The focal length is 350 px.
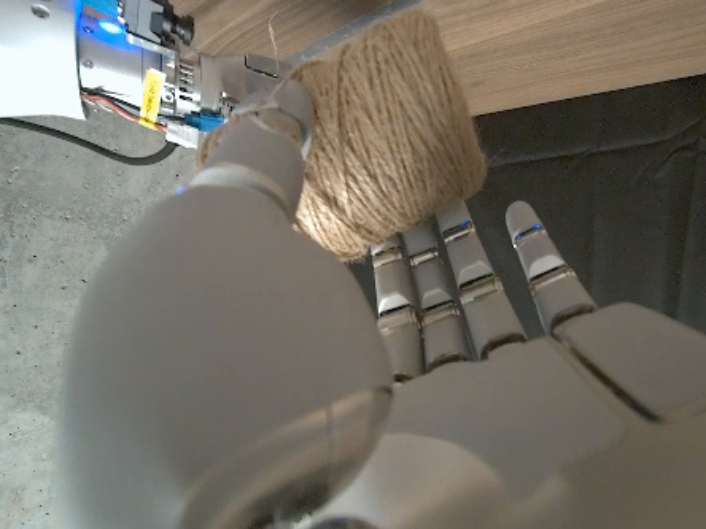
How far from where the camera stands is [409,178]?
122 mm

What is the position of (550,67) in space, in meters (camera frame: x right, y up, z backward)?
(0.258, 0.235, -0.440)

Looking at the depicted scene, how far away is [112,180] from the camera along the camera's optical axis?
29.98 inches

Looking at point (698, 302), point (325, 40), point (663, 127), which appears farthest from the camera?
point (325, 40)

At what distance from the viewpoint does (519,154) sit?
536 mm

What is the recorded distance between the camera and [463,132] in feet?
0.385

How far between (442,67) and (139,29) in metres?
0.229

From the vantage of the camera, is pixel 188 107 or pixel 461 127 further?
pixel 188 107

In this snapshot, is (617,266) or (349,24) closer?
(617,266)

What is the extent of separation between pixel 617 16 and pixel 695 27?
0.079 m

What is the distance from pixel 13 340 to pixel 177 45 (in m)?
0.659

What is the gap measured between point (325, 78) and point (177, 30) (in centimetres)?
20.2

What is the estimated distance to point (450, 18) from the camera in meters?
0.405

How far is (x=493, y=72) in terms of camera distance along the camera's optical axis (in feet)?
1.572

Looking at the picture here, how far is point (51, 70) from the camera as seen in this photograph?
253mm

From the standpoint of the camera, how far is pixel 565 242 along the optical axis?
0.464m

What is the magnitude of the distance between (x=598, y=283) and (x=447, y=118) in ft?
1.414

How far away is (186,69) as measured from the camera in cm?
28.0

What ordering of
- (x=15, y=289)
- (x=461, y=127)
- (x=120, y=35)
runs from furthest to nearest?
(x=15, y=289) > (x=120, y=35) > (x=461, y=127)

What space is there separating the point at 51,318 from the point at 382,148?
2.656 ft

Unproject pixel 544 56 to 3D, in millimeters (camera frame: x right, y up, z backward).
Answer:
(240, 238, -423)

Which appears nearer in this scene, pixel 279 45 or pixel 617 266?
pixel 617 266

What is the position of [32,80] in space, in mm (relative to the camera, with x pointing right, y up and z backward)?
(-196, 105, -255)
